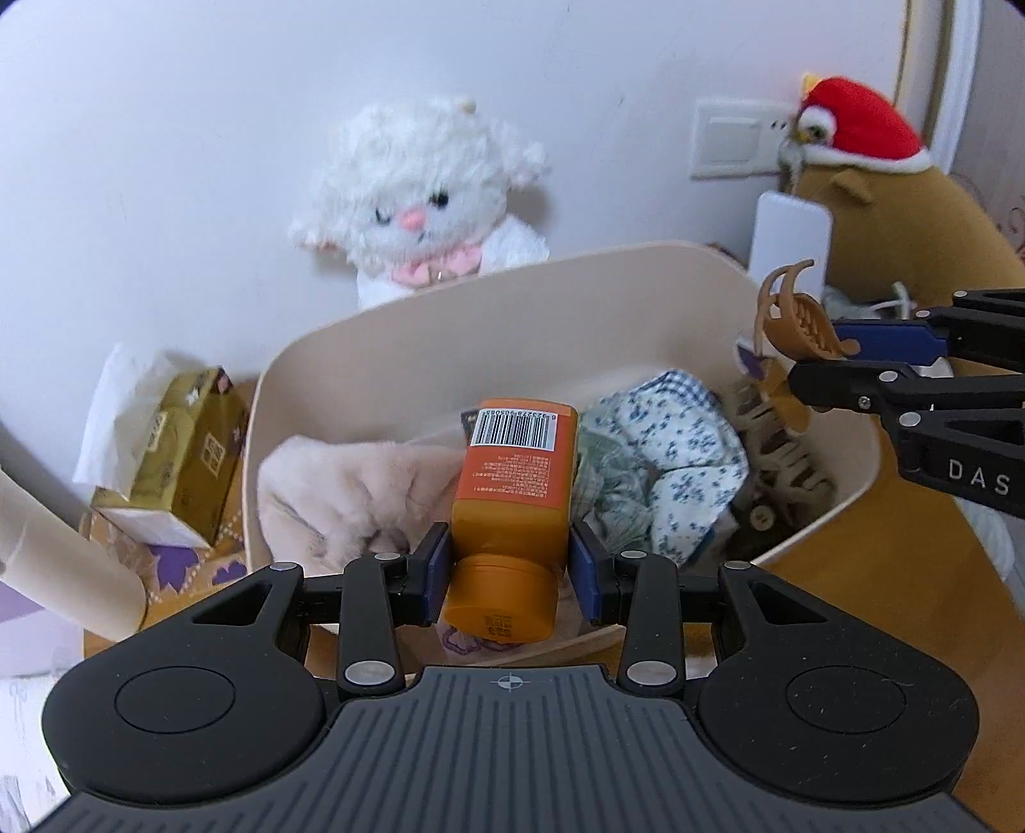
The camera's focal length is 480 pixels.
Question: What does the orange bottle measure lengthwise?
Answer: 74 mm

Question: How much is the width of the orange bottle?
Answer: 31 mm

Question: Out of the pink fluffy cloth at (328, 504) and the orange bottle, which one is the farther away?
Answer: the pink fluffy cloth

